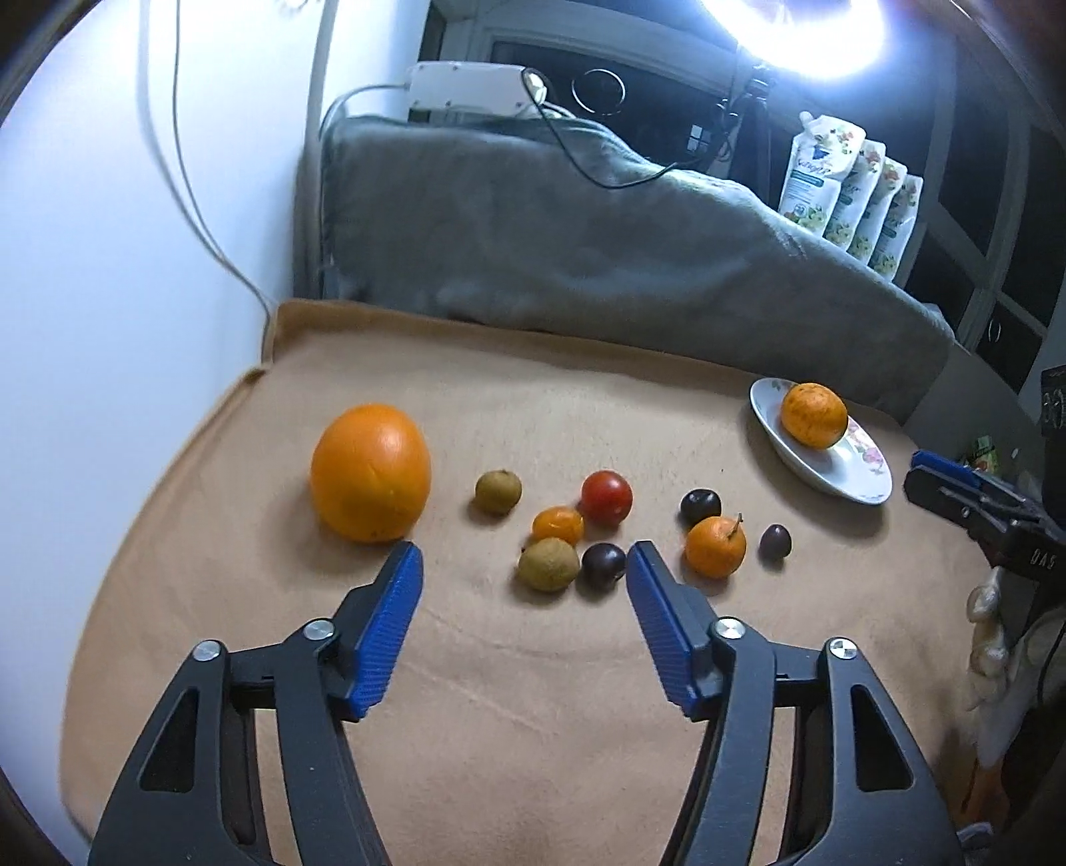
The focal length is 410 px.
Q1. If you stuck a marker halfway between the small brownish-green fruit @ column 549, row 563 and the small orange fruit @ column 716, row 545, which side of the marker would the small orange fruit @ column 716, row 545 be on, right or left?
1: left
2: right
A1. 2

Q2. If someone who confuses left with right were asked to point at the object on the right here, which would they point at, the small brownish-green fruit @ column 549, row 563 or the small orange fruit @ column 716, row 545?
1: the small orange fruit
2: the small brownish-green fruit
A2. 2

